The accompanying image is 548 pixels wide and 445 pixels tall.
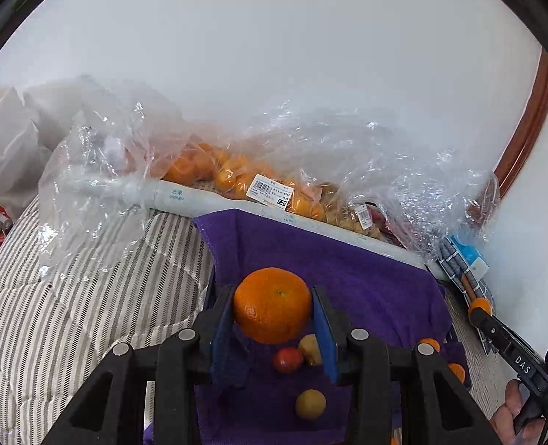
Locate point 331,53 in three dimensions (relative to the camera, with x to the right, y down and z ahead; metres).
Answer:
(0.087, -0.257, 0.266)

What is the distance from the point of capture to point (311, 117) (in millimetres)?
324

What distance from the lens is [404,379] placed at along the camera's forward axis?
58mm

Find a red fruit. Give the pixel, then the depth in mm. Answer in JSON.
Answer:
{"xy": [287, 360], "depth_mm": 146}

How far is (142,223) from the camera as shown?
0.718 feet

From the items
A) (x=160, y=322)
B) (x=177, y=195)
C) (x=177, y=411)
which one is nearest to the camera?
(x=177, y=411)

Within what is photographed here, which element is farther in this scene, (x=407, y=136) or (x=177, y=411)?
(x=407, y=136)

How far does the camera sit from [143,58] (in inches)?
9.23

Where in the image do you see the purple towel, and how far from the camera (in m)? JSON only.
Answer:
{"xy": [369, 287], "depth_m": 0.261}

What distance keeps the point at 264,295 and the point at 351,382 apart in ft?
0.188

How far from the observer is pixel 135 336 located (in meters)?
0.135

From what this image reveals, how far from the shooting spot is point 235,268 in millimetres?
195

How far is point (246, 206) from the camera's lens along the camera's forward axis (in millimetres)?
250

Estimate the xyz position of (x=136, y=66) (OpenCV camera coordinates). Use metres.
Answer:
(-0.211, -0.245, 0.241)

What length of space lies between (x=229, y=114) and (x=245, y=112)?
0.025 m

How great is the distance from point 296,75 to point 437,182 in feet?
0.940

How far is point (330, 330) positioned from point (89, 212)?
0.262 m

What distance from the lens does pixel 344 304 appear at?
231mm

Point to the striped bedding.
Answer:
(73, 310)

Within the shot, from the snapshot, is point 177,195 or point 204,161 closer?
point 177,195
